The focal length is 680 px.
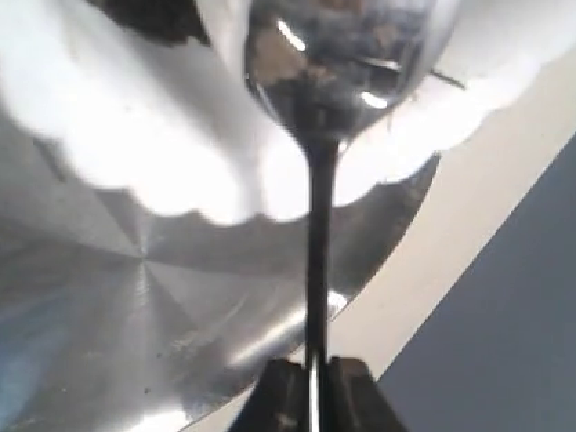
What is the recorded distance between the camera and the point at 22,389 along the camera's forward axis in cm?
26.6

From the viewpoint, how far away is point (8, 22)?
72 mm

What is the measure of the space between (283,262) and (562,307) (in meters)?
0.232

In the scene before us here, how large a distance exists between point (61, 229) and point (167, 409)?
0.475 ft

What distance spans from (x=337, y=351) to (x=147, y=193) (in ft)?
1.207

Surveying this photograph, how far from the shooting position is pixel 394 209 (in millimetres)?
307

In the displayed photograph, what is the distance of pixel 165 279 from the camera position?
267 mm

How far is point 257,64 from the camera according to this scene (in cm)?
9.9

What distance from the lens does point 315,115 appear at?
10.1 cm

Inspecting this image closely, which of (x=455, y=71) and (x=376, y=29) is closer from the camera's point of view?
(x=376, y=29)

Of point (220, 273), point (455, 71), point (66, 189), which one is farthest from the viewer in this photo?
point (220, 273)

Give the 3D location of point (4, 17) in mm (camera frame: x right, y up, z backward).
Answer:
(-29, 20, -71)

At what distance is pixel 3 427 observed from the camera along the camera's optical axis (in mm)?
273

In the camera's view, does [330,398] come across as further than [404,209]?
No

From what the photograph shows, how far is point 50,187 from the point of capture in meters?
0.202

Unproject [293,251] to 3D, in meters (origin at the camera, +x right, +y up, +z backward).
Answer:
(0.002, -0.016, -0.303)

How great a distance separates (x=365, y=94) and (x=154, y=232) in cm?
15.7
